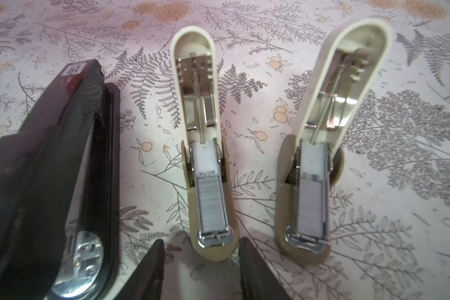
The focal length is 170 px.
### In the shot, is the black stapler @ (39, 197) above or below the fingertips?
In the shot, the black stapler @ (39, 197) is above the fingertips.

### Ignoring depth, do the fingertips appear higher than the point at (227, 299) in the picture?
Yes.

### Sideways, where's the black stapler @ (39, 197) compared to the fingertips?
Roughly 0.058 m left.

